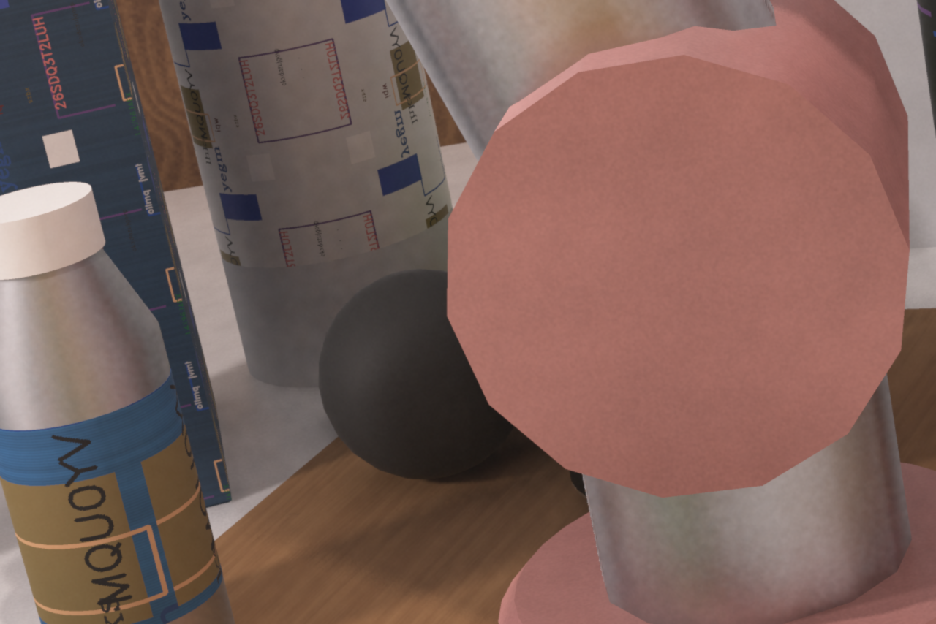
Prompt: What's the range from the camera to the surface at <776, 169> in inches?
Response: The depth is 15.0 inches.

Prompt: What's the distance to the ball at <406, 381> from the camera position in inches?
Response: 23.2 inches or so.

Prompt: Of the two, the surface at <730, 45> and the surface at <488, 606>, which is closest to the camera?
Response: the surface at <730, 45>

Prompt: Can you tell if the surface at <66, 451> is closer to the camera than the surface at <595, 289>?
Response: Nope

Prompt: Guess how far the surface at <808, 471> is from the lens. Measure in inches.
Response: Roughly 16.4 inches.

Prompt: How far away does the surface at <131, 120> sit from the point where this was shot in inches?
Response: About 23.6 inches from the camera.

